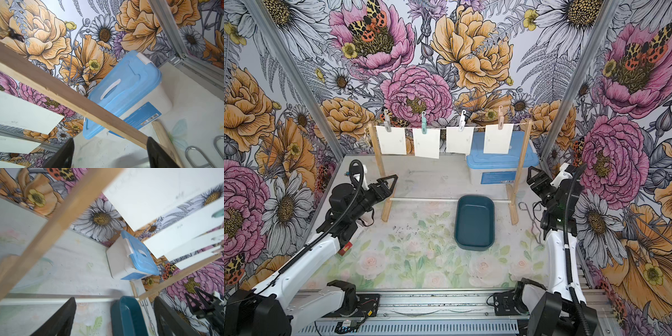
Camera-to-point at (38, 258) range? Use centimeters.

Roughly 11.5 cm.

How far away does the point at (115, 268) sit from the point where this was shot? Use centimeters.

Roughly 53.5 cm from the viewpoint.

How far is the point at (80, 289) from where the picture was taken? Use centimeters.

I'd say 37.0 cm.

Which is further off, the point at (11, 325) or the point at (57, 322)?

The point at (11, 325) is further.

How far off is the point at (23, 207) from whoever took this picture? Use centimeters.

Maybe 39.2 cm.

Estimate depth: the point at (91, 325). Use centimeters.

It's about 33.0 cm away.

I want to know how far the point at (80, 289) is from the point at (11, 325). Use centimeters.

Straight line: 18.1 cm.

